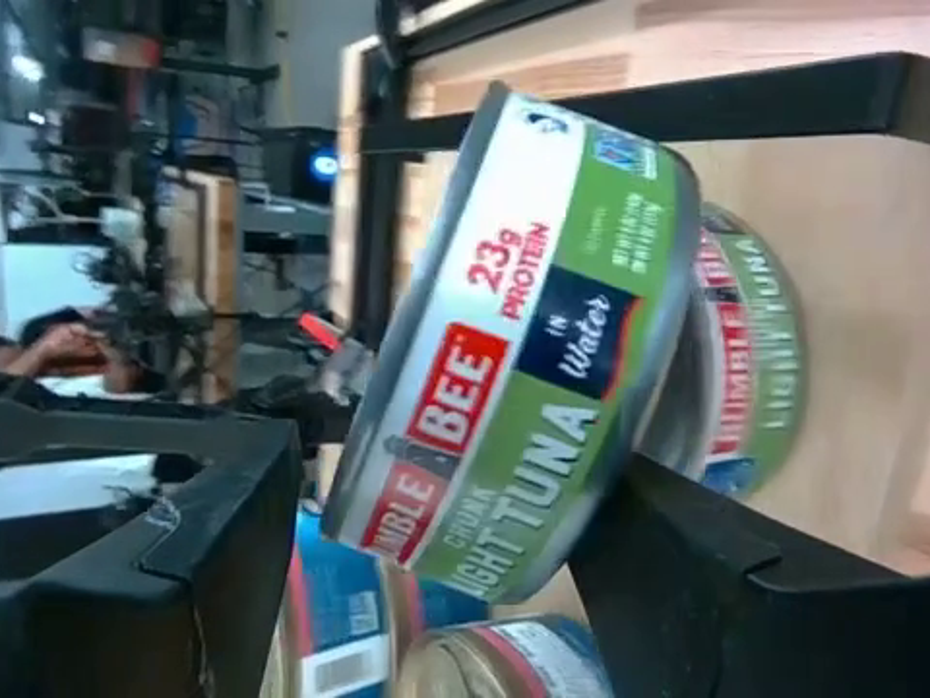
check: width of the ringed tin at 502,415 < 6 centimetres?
yes
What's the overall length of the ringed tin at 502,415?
6.6 centimetres
